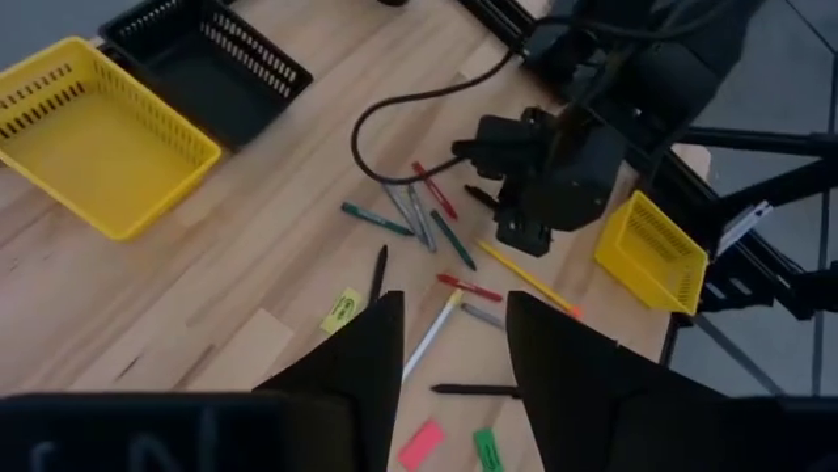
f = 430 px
Query: Measured directly from the gripper's fingertips, is the slender black pen at (382,253) at most 0.79 m away? Yes or no?
Result: Yes
Query: If the gripper stays put, does the green eraser at (485,437) need to shift left to align with it? Yes or no?
Result: Yes
Query: What's the vertical direction in the image for the gripper to approach the green eraser at (485,437)?
Result: down
Query: Is a 0.62 m forward movement of the gripper going to undershoot the green eraser at (485,437) with the fingertips? Yes or no?
Result: No
